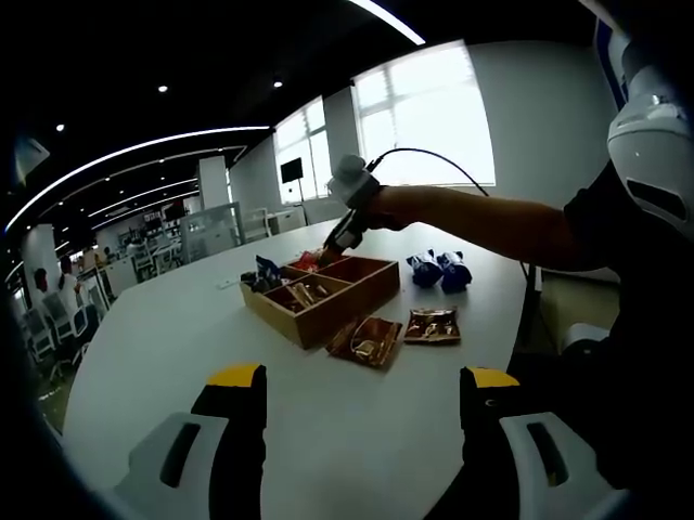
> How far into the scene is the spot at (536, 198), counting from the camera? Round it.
5 ft.
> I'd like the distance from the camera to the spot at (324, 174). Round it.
12 ft.
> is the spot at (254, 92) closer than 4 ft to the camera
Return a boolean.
False
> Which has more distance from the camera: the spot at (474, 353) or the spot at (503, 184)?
The spot at (503, 184).
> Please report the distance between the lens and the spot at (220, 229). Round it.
4 ft.
